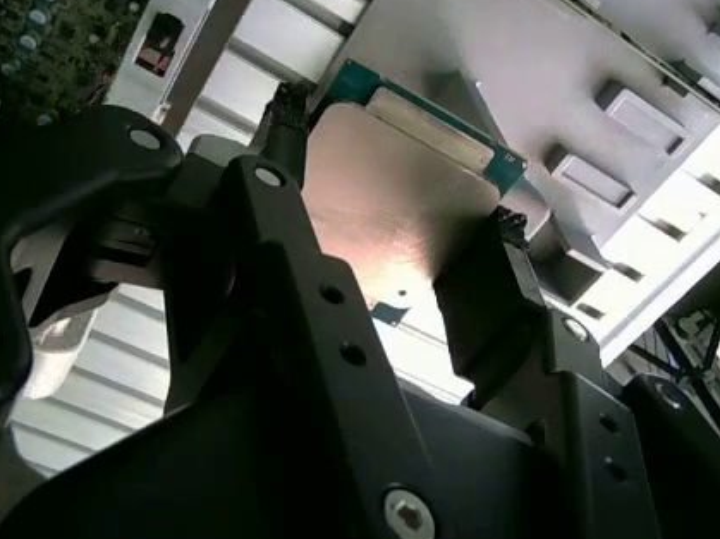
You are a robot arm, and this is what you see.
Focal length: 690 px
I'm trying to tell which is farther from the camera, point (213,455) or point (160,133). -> point (160,133)
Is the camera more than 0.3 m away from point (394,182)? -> No
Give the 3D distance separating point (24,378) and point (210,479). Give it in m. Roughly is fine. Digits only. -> 0.02
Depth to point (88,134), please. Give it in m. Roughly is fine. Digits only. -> 0.10
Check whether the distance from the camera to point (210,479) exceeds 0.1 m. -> No
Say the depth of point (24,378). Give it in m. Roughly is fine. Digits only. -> 0.06
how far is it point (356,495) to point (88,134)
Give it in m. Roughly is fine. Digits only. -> 0.07
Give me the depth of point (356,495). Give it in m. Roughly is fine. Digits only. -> 0.06
